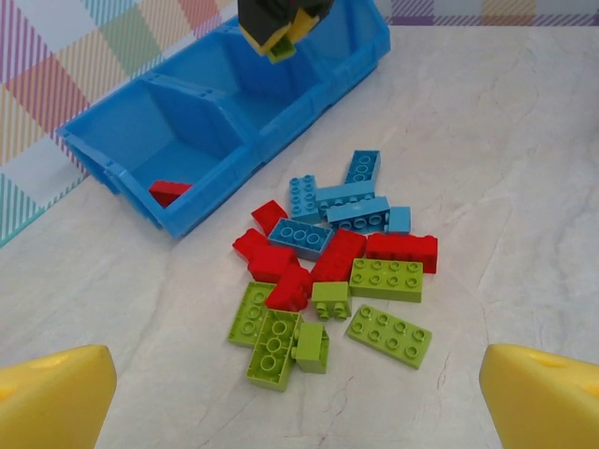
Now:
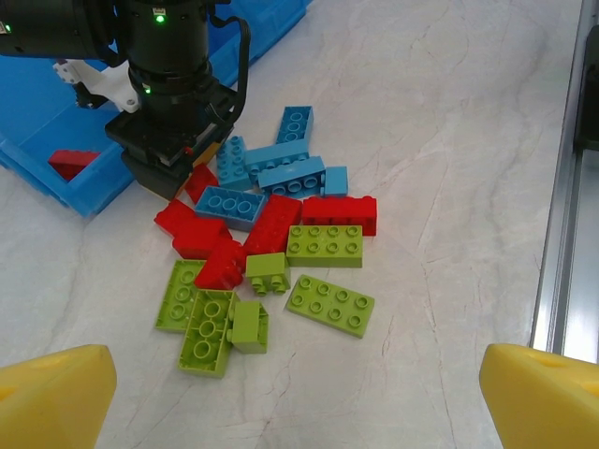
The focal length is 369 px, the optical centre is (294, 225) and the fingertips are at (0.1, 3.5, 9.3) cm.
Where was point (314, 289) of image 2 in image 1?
[373, 318]
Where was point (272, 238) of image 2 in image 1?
[337, 268]
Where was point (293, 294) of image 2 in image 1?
[353, 321]
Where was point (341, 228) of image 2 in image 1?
[402, 264]
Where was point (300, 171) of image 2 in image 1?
[366, 209]
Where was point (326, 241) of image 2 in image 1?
[387, 275]
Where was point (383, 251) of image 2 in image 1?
[442, 288]
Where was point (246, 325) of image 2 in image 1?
[309, 345]
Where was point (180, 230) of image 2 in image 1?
[254, 255]
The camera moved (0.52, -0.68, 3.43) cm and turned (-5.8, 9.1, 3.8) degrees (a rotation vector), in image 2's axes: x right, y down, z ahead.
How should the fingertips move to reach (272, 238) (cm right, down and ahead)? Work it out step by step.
Match in image 1: (337, 268)
Lens distortion: small
With the camera's turn undone = (337, 268) rotated by (5.8, -9.1, -3.8) degrees = (280, 229)
Shift in y = 229 - 238 = -9 px, too small to triangulate
Depth ≈ 32.1 cm
Right of the camera = (x - centre x) * depth / focal length = (272 - 294) * 32.1 / 369 = -1.9 cm
Down from the camera = (y - centre y) * depth / focal length = (238 - 225) * 32.1 / 369 = 1.1 cm
Offset = (right, down, depth) - fingertips = (-1.9, 1.1, 32.1) - (0.1, 3.5, 9.3) = (-2.0, -2.4, 22.8) cm
Between the fingers? no
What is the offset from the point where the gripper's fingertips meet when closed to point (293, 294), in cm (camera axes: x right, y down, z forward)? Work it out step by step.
Match in image 1: (353, 321)
Lens distortion: small
With the camera's turn undone = (353, 321) rotated by (5.8, -9.1, -3.8) degrees = (298, 279)
Shift in y = 279 - 294 = -15 px
Pixels from centre = 279 - 225 = 54 px
Depth = (focal length * move down - pixels from centre * move ahead) / shift = (369 * (-0.68) - 54 * 3.43) / (-15) = (-250.92 - 185.22) / (-15) = -436.14 / (-15) = 29.1 cm
Right of the camera = (x - centre x) * depth / focal length = (293 - 294) * 29.1 / 369 = -0.1 cm
Down from the camera = (y - centre y) * depth / focal length = (294 - 225) * 29.1 / 369 = 5.4 cm
Offset = (right, down, depth) - fingertips = (-0.1, 5.4, 29.1) - (0.1, 3.5, 9.3) = (-0.2, 1.9, 19.8) cm
Between the fingers? no
